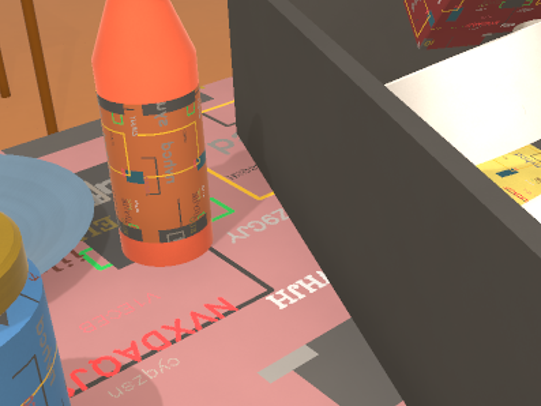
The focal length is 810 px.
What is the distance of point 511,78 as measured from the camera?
0.360 m

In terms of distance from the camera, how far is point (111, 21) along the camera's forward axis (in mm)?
382

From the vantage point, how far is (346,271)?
15.12 inches

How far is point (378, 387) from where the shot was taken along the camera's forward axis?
346mm

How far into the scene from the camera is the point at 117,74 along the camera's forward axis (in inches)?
15.09

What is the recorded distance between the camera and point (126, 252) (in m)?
0.443

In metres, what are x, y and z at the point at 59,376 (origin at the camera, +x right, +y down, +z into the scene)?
(-0.072, 0.060, 0.280)

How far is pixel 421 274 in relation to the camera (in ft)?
0.972

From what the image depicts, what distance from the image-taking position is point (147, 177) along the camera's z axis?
0.408 metres

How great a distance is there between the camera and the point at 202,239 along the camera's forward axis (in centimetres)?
43.9
